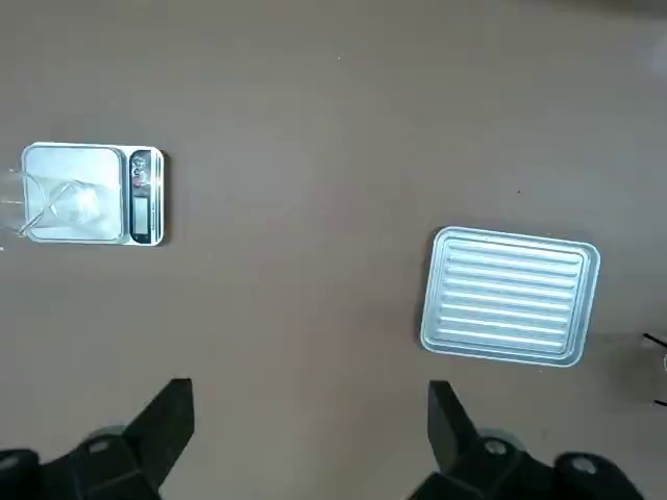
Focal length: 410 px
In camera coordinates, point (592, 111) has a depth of 0.60 m.
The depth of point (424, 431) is 0.66 m.
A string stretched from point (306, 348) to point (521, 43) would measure 0.57 m.
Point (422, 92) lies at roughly 0.60 m from the camera.
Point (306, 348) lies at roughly 0.65 m from the camera.
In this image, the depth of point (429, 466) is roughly 0.67 m.
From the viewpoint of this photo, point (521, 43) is 0.59 m away.
